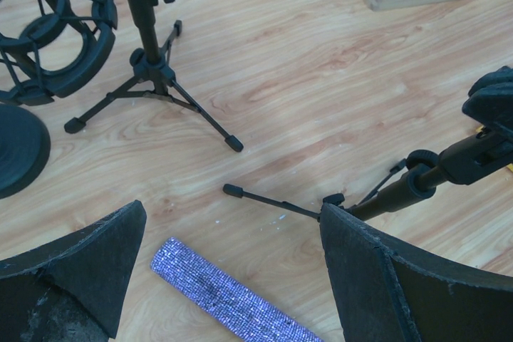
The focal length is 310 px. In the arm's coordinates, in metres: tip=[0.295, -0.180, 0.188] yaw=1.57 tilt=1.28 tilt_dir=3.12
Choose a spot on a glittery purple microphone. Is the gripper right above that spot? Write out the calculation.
Glittery purple microphone: at (247, 315)
Going straight down, the gripper lands at: (222, 257)
Offset right in the picture ≈ 0.022 m
Offset up in the picture ≈ -0.052 m
Picture right, in the arm's axes = (cos(yaw), sin(yaw)) = (cos(1.57), sin(1.57)) = (0.001, 1.000)
Picture up, in the arm's axes = (-sin(yaw), cos(yaw)) = (-1.000, 0.001)
Move = offset right * picture right + offset up * picture up = 0.022 * (0.001, 1.000) + (-0.052) * (-1.000, 0.001) = (0.052, 0.022) m
Goal = tip + move = (0.295, -0.180) + (0.052, 0.022) = (0.347, -0.158) m
Distance to move = sqrt(0.052^2 + 0.022^2) = 0.056 m
Lined up (within 0.02 m)? 0.056 >= 0.02, so no
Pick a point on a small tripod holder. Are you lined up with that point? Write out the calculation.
Small tripod holder: at (149, 60)
Going straight down, the gripper lands at: (222, 257)
Offset right in the picture ≈ -0.076 m
Offset up in the picture ≈ 0.174 m
Picture right, in the arm's axes = (cos(yaw), sin(yaw)) = (cos(1.57), sin(1.57)) = (0.001, 1.000)
Picture up, in the arm's axes = (-sin(yaw), cos(yaw)) = (-1.000, 0.001)
Move = offset right * picture right + offset up * picture up = -0.076 * (0.001, 1.000) + 0.174 * (-1.000, 0.001) = (-0.174, -0.076) m
Goal = tip + move = (0.295, -0.180) + (-0.174, -0.076) = (0.121, -0.256) m
Distance to move = sqrt((-0.174)^2 + (-0.076)^2) = 0.190 m
Lined up (within 0.02 m)? 0.190 >= 0.02, so no
